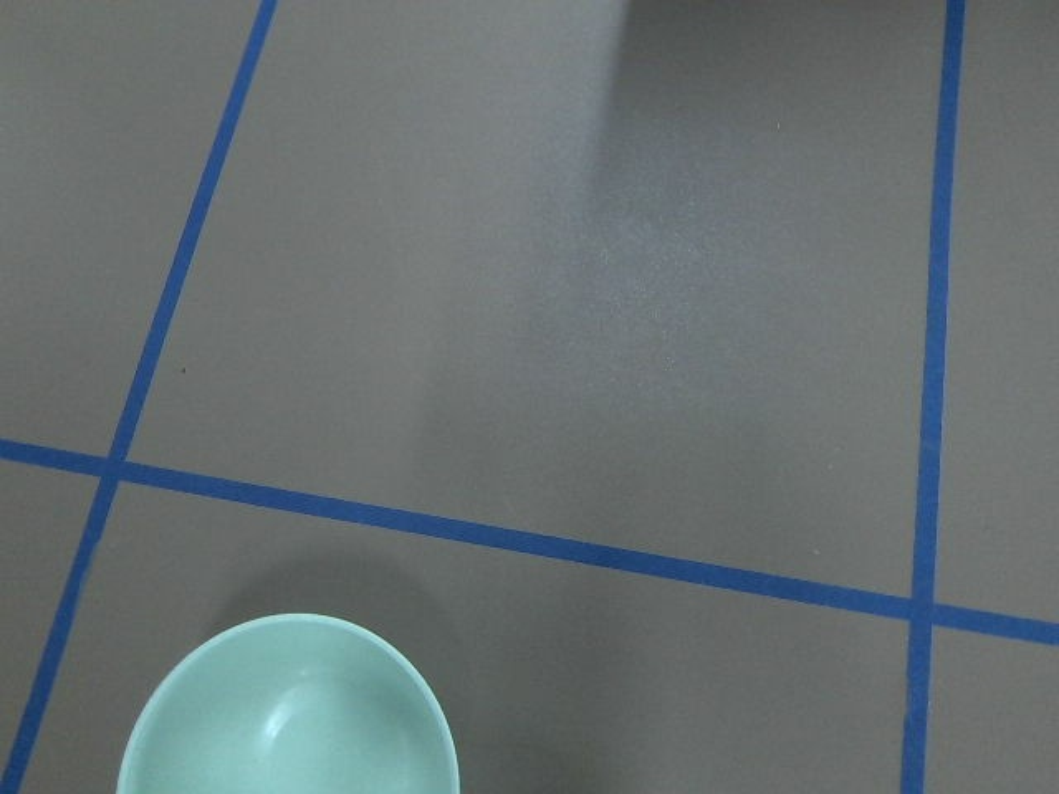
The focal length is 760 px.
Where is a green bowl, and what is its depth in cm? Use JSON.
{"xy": [295, 703], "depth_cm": 35.0}
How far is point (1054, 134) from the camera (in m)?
0.410
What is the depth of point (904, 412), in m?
0.377
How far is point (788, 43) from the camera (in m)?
0.432
